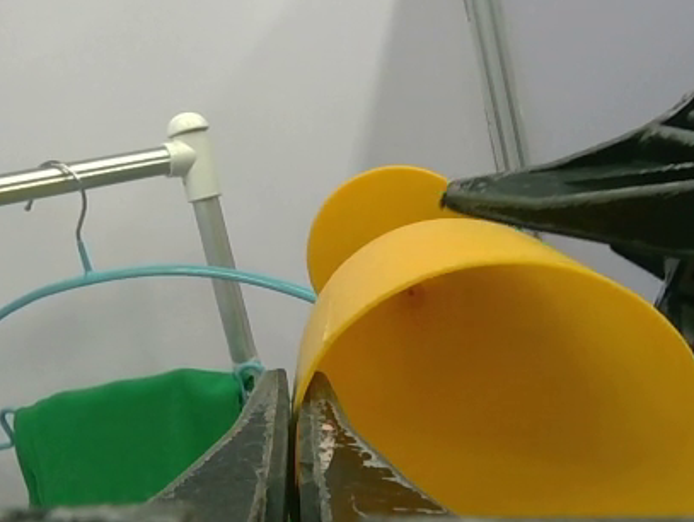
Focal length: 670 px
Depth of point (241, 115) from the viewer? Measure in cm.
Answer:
Point (241, 115) has a depth from the camera of 72.8 centimetres.
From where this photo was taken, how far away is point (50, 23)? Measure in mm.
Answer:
From where the picture was taken, point (50, 23) is about 623 millimetres away.
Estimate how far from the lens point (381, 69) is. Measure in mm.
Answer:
Point (381, 69) lies at roughly 833 millimetres from the camera.
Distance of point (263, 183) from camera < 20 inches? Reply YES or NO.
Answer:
NO.
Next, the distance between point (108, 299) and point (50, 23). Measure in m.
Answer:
Going straight from point (108, 299) to point (50, 23) covers 0.267 metres.
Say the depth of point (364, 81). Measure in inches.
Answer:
From where the picture was taken, point (364, 81) is about 32.2 inches away.
